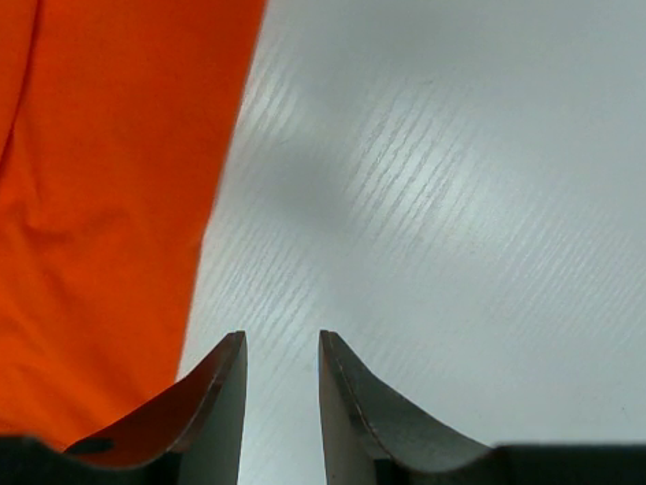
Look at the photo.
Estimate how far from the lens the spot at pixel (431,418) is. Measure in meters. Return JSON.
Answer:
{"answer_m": 0.087}
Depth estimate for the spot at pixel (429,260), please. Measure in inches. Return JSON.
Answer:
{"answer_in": 9.7}
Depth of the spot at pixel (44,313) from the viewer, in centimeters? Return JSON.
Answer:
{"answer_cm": 25.0}
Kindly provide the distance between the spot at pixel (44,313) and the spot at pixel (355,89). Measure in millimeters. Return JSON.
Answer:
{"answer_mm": 181}
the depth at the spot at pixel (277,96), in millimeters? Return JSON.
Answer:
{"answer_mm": 228}
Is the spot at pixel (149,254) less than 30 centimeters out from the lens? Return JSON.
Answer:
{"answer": true}
